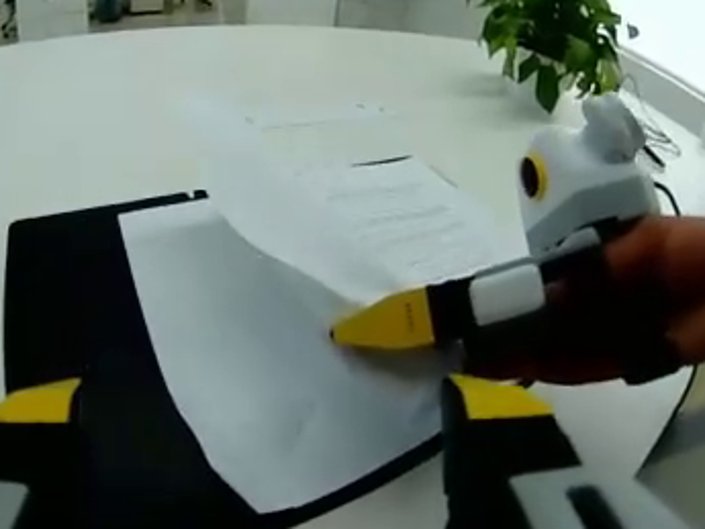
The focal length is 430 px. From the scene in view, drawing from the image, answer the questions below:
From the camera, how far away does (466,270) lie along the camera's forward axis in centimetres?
39.3

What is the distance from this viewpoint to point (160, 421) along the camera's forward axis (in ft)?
0.77

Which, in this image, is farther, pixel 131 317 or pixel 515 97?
pixel 515 97

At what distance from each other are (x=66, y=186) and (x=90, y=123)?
155 millimetres

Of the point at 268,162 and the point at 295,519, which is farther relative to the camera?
the point at 268,162

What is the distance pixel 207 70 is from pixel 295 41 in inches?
13.43

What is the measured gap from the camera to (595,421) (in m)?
0.30

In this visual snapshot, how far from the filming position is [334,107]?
641 millimetres

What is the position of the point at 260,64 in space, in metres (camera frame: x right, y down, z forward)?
(-0.170, -0.385, 0.751)

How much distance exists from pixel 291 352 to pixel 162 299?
10.5 centimetres

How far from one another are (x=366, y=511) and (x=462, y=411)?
164 millimetres

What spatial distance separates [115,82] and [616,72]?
102.9 cm

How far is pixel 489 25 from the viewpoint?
868 mm

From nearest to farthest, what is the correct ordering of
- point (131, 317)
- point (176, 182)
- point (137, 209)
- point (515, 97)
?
point (131, 317)
point (137, 209)
point (176, 182)
point (515, 97)

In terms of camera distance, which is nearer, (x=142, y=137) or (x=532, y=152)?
(x=532, y=152)

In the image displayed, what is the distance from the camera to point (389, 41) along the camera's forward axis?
1115 mm

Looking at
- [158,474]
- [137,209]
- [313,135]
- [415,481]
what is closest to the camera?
[158,474]

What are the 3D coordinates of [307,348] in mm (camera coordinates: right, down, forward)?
(-30, 59, 299)

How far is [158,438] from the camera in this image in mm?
225

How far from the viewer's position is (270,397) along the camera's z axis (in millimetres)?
265

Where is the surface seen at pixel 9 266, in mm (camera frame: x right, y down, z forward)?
(-280, 14, 275)

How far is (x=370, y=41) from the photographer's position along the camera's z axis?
106.5 centimetres

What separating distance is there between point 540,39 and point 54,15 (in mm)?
2155
